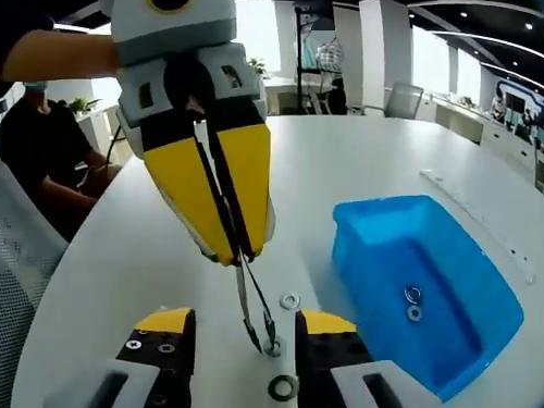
<question>Of the spot at pixel (x=233, y=309) and the spot at pixel (x=88, y=257), which lies nearer to the camera?</question>
<answer>The spot at pixel (x=233, y=309).</answer>
<question>Of the spot at pixel (x=410, y=60) and the spot at pixel (x=50, y=245), which lies nearer to the camera?</question>
<answer>The spot at pixel (x=50, y=245).</answer>
<question>Of the spot at pixel (x=84, y=115) and the spot at pixel (x=422, y=236), which lies nearer to the camera?</question>
<answer>The spot at pixel (x=422, y=236).</answer>
<question>Compute the norm of the vector from the spot at pixel (x=233, y=309) to the spot at pixel (x=410, y=60).</question>
<answer>4711 millimeters.</answer>
<question>How far off is the spot at pixel (x=310, y=41) from whoever took this picture?</question>
<answer>1526 millimeters.</answer>
<question>Measure the straight-line distance from the spot at pixel (x=84, y=115) to the spot at pixel (x=88, y=257).</question>
<answer>3553 millimeters.</answer>
